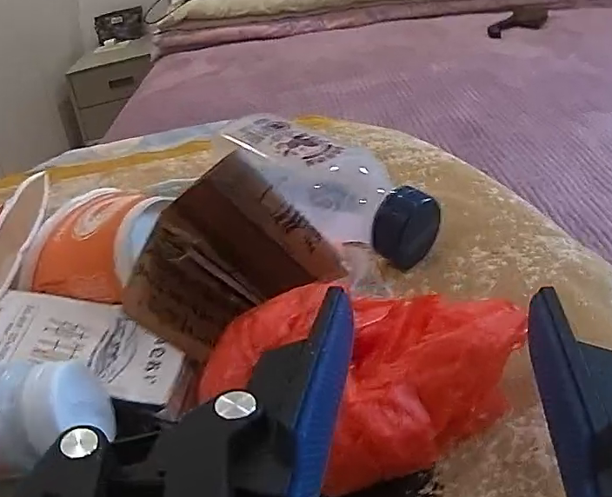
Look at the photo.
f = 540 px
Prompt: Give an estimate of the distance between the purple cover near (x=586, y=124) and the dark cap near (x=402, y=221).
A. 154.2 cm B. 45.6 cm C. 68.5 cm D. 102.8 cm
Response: C

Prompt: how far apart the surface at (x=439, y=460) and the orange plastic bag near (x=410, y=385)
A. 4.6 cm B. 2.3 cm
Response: A

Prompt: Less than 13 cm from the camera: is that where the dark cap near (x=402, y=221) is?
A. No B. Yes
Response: A

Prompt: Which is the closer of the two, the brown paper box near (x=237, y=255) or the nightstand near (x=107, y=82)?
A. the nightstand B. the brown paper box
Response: B

